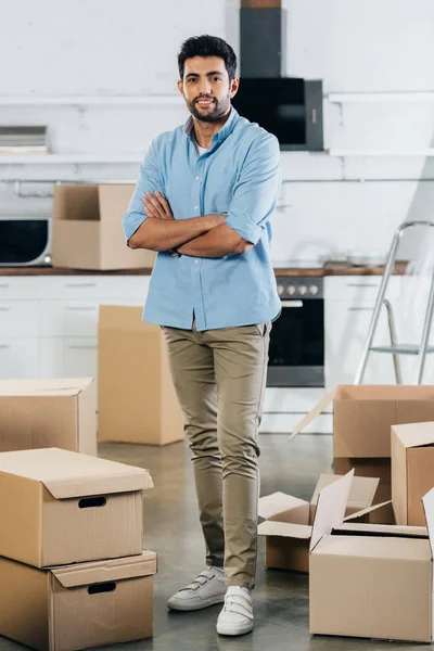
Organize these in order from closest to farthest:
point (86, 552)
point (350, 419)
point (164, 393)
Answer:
point (86, 552), point (350, 419), point (164, 393)

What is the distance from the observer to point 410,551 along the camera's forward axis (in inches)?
170

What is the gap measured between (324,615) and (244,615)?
215 millimetres

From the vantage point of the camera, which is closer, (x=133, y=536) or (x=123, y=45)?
(x=133, y=536)

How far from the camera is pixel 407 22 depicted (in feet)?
33.0

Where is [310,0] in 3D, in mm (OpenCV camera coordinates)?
(575, -1992, 10071)

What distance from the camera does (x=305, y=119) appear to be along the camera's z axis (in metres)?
9.98

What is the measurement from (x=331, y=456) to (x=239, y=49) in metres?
3.04

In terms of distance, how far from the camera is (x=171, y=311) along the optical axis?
15.0 feet

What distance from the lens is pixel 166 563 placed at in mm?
5391

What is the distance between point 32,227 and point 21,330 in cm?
71

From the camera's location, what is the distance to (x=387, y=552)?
4.31 meters

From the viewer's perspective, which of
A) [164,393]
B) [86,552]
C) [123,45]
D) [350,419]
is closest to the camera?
[86,552]

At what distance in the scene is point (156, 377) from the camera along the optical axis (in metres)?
8.69

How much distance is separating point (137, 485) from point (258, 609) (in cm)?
66

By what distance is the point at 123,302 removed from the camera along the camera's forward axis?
30.6ft

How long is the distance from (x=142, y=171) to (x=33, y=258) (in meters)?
5.01

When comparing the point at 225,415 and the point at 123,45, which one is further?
the point at 123,45

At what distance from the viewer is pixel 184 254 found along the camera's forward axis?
4.53 meters

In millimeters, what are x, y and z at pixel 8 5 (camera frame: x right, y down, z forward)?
(-1306, -1998, 10272)

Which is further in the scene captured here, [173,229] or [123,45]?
[123,45]

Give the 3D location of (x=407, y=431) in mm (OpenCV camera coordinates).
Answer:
(580, 322, 5000)

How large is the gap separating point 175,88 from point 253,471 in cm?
612
